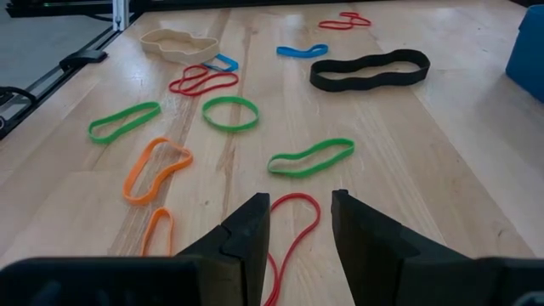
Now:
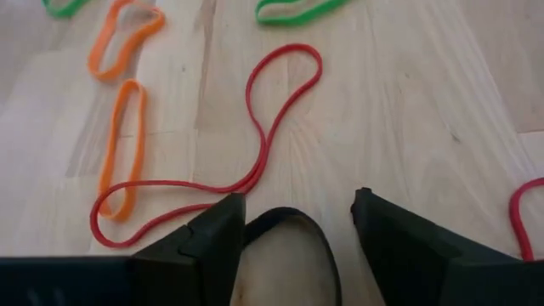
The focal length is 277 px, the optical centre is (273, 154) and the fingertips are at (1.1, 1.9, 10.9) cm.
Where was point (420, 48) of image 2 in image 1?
[384, 197]
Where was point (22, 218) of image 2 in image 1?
out of view
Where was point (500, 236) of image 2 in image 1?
out of view
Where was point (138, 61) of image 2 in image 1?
[168, 191]
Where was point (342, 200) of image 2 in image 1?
out of view
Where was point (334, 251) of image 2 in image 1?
out of view
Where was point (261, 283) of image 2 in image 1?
out of view
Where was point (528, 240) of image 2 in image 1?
out of view
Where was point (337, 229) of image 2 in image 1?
out of view
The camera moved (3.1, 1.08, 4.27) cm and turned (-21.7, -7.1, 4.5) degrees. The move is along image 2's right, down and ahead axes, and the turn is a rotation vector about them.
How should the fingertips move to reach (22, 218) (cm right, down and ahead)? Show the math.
Same point in image 1: out of view, so can't triangulate
Depth: about 14.6 cm
Right of the camera: about -13.4 cm
Down from the camera: about 3.4 cm
From the fingertips = (right, down, depth) - fingertips = (-13.4, 3.4, 14.6) - (1.1, 1.9, 10.9) = (-14.5, 1.5, 3.7) cm
Between the fingers? no
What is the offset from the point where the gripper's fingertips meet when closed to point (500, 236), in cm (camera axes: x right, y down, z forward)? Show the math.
Same point in image 1: out of view, so can't triangulate
Depth: about 10.2 cm
Right of the camera: about 8.5 cm
Down from the camera: about 3.1 cm
From the fingertips = (right, down, depth) - fingertips = (8.5, 3.1, 10.2) - (1.1, 1.9, 10.9) = (7.4, 1.2, -0.7) cm
Between the fingers? no
